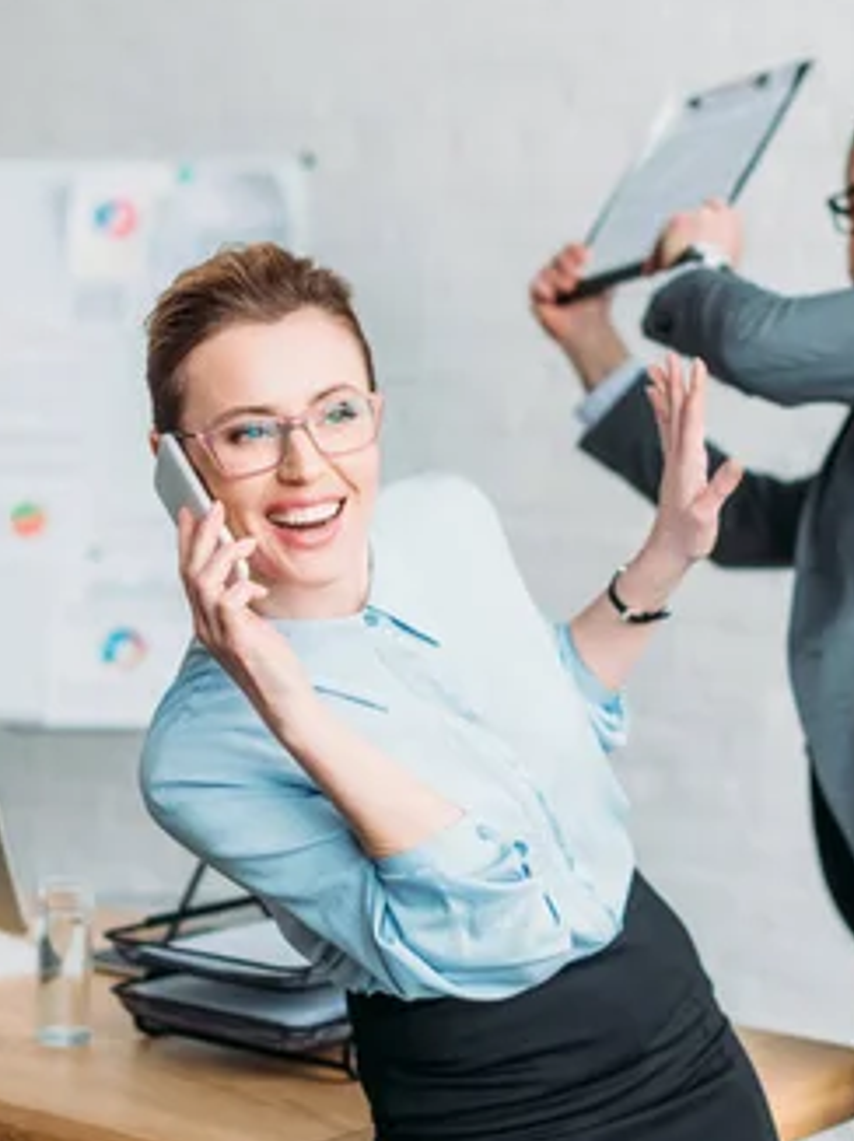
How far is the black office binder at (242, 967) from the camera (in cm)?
229.5
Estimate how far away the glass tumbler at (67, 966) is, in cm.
245.9
